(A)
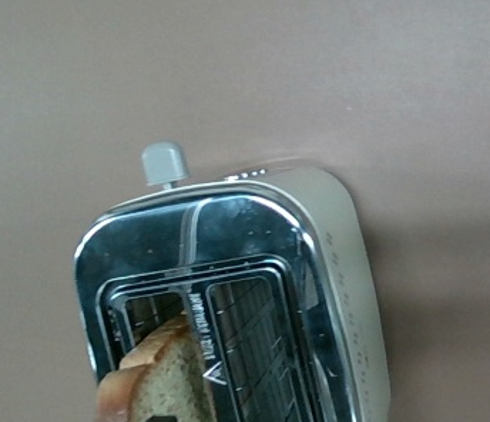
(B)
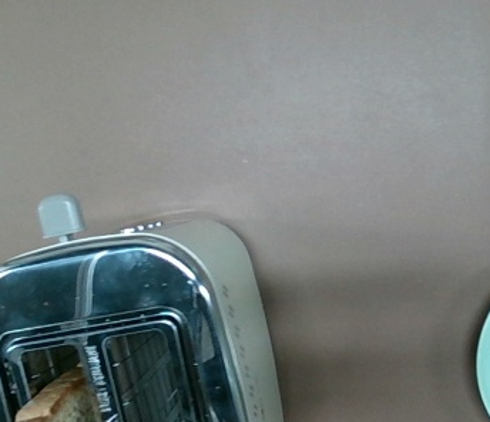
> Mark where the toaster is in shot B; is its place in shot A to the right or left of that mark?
right
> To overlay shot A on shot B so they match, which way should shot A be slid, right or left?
left
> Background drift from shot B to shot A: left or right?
right
